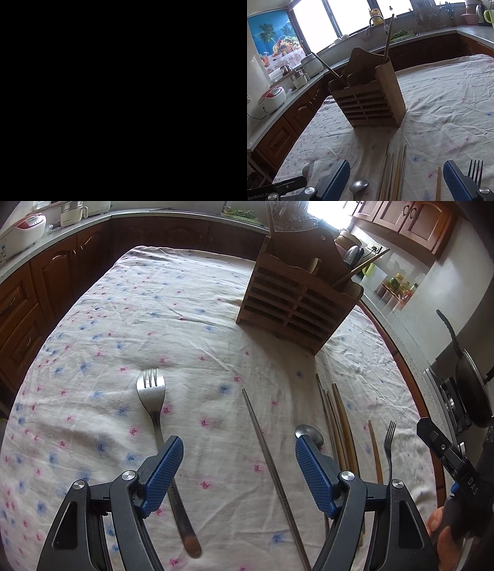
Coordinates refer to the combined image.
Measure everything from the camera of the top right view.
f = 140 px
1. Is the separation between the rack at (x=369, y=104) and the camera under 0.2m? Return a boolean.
false
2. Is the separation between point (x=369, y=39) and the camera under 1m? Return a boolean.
false
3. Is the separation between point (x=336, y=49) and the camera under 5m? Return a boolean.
true
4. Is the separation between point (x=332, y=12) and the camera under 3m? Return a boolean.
true
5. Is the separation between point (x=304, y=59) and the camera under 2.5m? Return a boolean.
true
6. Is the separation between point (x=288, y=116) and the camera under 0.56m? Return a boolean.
false
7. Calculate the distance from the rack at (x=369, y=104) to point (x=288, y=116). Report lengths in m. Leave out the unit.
1.05
